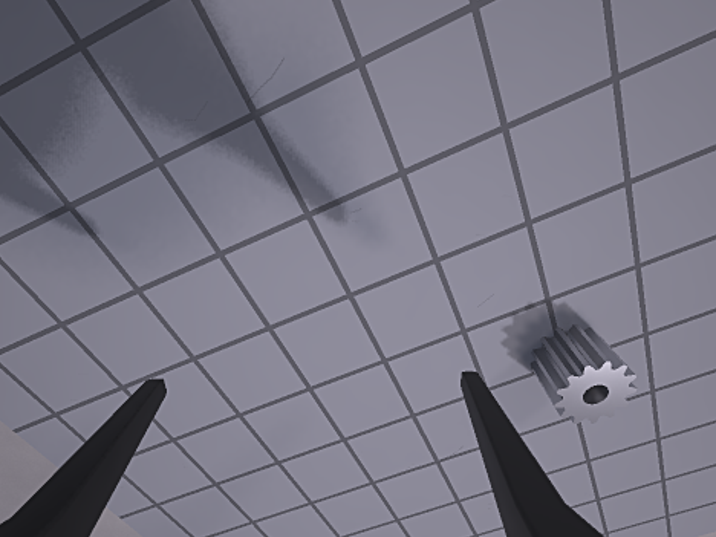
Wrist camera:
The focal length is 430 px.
the gear at (580, 369)–the spot at pixel (104, 32) distance - 17.5 cm
the spot at pixel (640, 403)–the spot at pixel (600, 380) distance - 5.8 cm
the spot at pixel (2, 501)–the spot at pixel (397, 25) distance - 25.8 cm
the spot at pixel (445, 292)–the spot at pixel (387, 291) distance - 2.1 cm
distance camera to the gear at (580, 369) - 14.8 cm
further back: the spot at pixel (397, 25) or the spot at pixel (445, 292) - The spot at pixel (445, 292)
